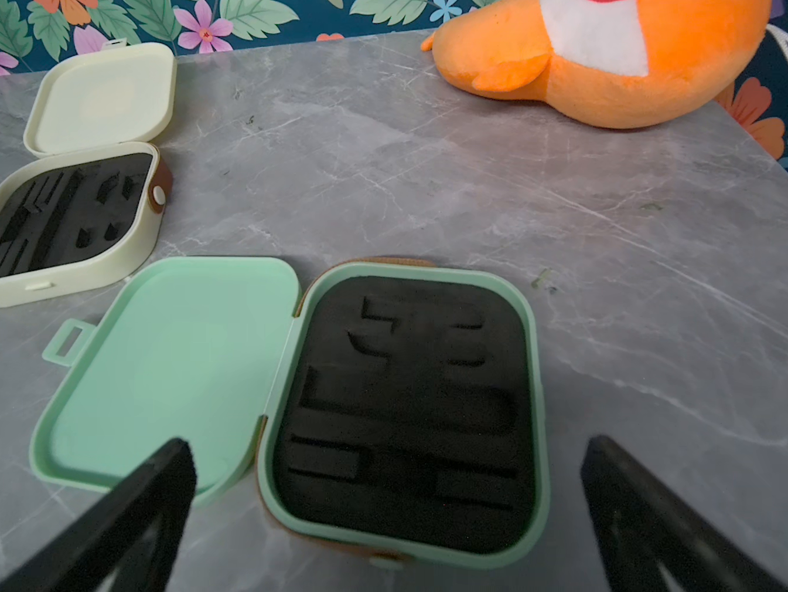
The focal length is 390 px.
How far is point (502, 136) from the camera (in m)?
0.284
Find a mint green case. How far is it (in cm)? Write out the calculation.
Position in the image: (185, 366)
Edge pixels: (54, 362), (544, 429)
Size in the image = sqrt((544 - 54)**2 + (429 - 362)**2) = 495 px
Physical size ~ 23.5 cm
Depth = focal length * physical size / size in the image = 390 * 23.5 / 495 = 18.5 cm
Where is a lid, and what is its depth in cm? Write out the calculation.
Position in the image: (103, 100)
Edge pixels: (32, 106), (174, 84)
Size in the image = sqrt((174 - 32)**2 + (106 - 84)**2) = 144 px
Physical size ~ 11.3 cm
Depth = focal length * physical size / size in the image = 390 * 11.3 / 144 = 30.6 cm
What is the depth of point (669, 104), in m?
0.236
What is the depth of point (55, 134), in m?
0.298
